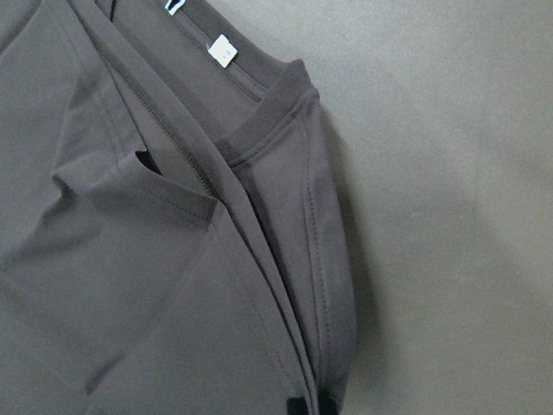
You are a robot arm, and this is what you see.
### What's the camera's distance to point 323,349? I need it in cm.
about 17.4cm

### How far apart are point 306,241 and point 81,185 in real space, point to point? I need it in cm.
about 16.6cm

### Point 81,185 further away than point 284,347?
yes

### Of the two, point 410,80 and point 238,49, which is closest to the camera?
point 410,80

